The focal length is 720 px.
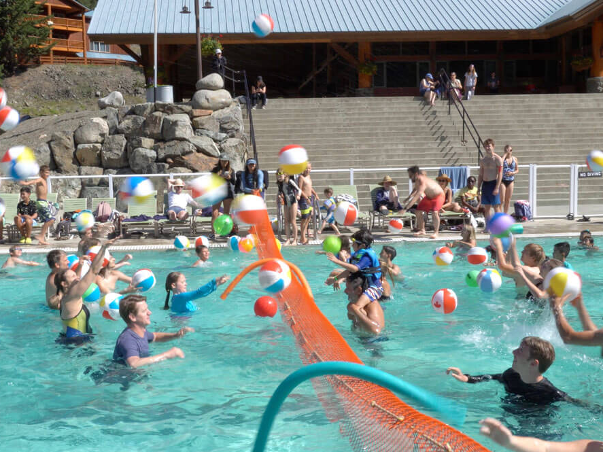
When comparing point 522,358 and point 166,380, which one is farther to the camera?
point 166,380

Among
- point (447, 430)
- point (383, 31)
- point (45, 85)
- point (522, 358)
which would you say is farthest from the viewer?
point (45, 85)

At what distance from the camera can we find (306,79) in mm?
29810

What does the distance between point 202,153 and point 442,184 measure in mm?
6662

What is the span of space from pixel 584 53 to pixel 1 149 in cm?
1966

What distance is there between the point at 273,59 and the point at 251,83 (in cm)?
225

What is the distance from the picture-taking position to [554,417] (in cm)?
521

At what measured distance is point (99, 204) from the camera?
46.2 feet

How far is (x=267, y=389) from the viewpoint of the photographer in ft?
20.8

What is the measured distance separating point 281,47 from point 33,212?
67.4 feet

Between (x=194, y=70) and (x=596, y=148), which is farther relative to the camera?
(x=194, y=70)

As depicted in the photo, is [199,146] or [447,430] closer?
[447,430]

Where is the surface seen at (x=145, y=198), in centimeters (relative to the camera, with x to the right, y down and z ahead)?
(-170, -30, 778)

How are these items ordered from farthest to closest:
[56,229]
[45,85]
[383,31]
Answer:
[45,85] → [383,31] → [56,229]

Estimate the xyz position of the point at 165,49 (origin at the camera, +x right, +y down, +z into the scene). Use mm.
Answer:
(-4834, -6284, 25486)

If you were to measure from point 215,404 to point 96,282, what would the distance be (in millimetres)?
2733

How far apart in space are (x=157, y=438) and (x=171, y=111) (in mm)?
14334

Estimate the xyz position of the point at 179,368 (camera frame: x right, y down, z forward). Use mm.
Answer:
(-1158, 1344, 6788)

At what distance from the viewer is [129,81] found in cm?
4754

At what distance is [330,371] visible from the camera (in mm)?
2570

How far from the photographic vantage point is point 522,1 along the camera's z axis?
28.0m

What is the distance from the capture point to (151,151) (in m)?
17.9

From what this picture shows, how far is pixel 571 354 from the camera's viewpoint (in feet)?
22.8
